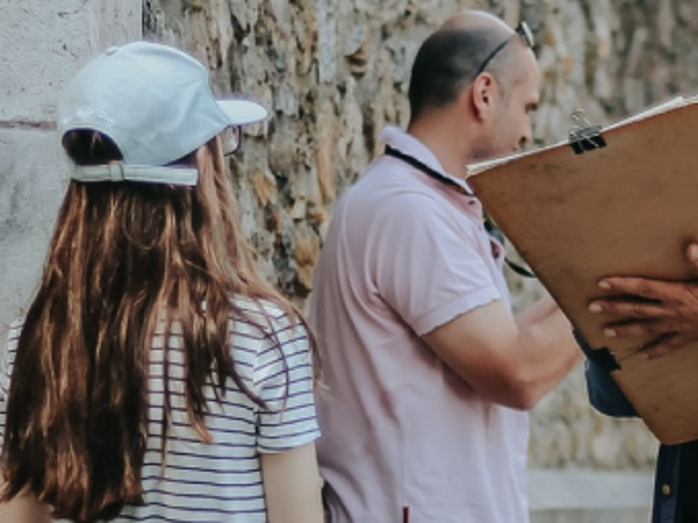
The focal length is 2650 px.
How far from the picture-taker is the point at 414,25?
22.0 feet

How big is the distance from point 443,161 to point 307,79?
0.86m

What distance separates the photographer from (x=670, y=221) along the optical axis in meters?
3.29

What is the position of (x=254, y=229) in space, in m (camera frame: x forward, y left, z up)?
(5.44, 0.19, 0.06)

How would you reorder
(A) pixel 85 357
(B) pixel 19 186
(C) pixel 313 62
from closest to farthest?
1. (A) pixel 85 357
2. (B) pixel 19 186
3. (C) pixel 313 62

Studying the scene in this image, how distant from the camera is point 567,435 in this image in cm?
827

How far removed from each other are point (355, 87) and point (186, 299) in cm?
294

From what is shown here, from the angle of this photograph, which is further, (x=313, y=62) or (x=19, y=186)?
(x=313, y=62)

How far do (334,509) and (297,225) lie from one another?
105cm

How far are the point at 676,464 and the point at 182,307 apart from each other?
76 cm

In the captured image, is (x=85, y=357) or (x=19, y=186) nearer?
(x=85, y=357)

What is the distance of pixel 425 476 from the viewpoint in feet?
15.7

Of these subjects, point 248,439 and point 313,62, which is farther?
point 313,62

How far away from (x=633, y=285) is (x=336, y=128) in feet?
9.06

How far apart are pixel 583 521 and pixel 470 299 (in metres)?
2.80

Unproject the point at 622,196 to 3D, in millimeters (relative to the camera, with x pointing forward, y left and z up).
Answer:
(3280, -340, 81)

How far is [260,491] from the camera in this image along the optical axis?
11.1ft

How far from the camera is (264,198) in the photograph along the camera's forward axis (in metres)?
5.50

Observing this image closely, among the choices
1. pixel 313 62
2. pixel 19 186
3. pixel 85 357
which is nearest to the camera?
pixel 85 357

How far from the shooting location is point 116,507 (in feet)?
10.9

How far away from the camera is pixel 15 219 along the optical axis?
420 centimetres

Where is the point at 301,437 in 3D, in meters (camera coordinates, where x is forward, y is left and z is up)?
(3.36, 0.06, -0.22)

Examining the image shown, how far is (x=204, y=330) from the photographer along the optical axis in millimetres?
3308
